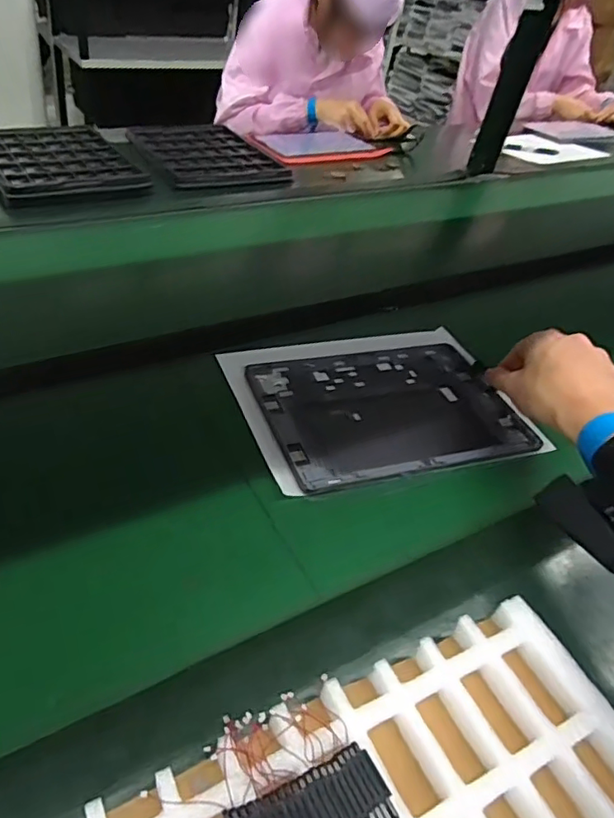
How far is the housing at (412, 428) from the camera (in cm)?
55.0
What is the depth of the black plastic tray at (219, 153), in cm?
107.6
